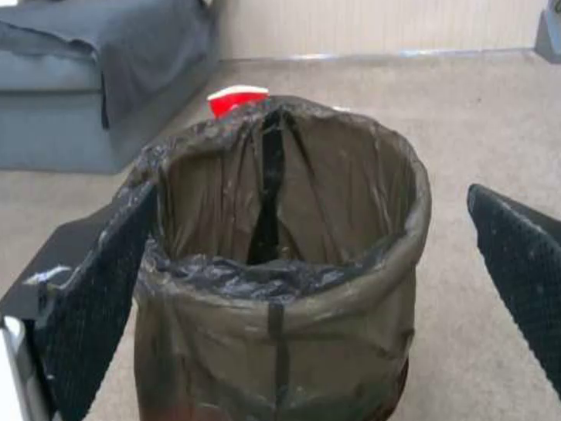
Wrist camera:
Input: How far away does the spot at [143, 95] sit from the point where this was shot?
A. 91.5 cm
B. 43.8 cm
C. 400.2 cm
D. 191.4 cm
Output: A. 91.5 cm
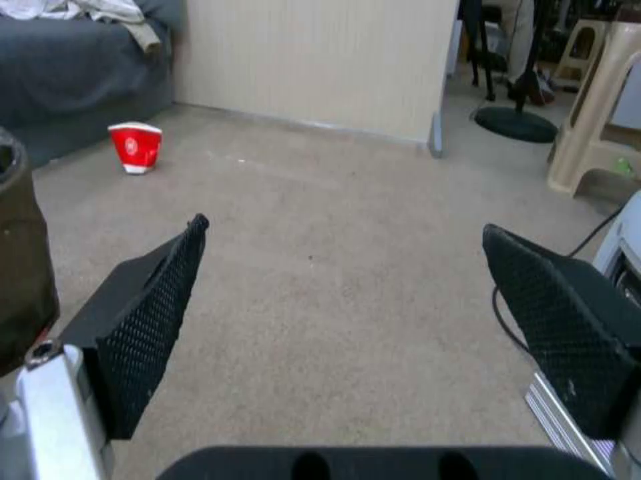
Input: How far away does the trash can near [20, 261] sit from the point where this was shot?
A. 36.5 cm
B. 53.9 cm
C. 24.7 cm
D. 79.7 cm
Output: A. 36.5 cm
